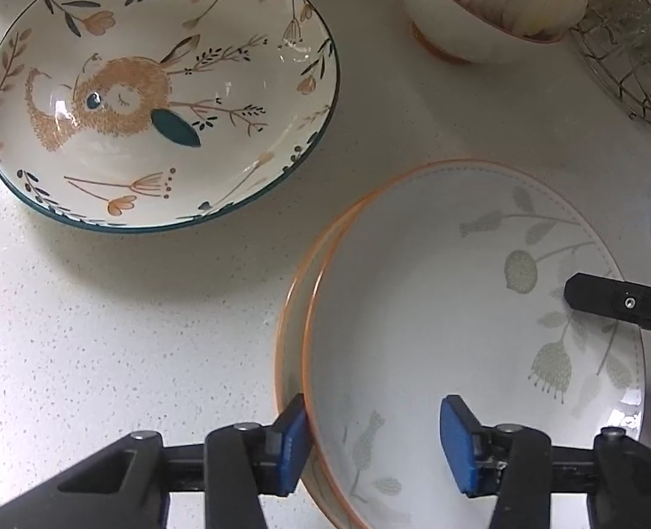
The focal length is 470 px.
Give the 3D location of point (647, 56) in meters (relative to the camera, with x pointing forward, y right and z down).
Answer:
(0.315, 0.276, -0.192)

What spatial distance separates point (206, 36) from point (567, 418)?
0.283 m

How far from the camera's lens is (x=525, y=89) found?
32.1cm

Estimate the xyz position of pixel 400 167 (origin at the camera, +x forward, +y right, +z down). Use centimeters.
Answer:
(26.2, 4.2, -5.6)

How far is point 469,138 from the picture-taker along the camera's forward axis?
11.23 inches

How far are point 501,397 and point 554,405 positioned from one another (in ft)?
0.098

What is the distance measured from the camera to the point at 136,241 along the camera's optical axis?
209 millimetres

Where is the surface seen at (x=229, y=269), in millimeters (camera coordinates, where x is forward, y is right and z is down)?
(218, -45, 2)

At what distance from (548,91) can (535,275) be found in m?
0.204

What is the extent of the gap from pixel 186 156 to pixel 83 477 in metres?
0.174

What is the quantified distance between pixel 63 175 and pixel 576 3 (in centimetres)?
29.4

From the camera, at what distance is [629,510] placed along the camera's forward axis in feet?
0.180

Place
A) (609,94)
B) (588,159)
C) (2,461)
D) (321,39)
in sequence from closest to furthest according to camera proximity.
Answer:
(2,461) < (321,39) < (588,159) < (609,94)

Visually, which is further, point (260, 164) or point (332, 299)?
point (260, 164)

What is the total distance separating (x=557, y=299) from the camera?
21.2cm

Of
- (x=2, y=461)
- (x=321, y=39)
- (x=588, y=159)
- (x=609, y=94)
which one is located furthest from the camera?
(x=609, y=94)

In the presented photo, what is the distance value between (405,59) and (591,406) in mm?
241

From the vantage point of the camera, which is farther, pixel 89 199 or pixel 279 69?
pixel 279 69

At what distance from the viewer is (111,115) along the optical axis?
8.52 inches

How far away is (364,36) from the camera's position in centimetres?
28.8

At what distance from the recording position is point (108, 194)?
20.3cm

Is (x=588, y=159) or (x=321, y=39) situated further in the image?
(x=588, y=159)

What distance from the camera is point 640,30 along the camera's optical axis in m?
0.296
